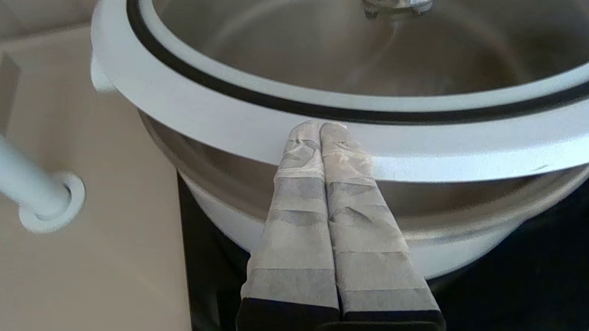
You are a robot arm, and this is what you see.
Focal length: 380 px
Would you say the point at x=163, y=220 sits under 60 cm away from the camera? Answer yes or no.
Yes
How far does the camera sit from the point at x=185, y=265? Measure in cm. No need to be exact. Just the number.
30
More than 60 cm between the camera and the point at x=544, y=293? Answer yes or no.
No
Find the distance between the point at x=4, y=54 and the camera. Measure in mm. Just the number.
407
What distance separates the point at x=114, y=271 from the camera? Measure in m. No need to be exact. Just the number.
0.30
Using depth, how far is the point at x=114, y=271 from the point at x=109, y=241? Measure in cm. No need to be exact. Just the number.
3
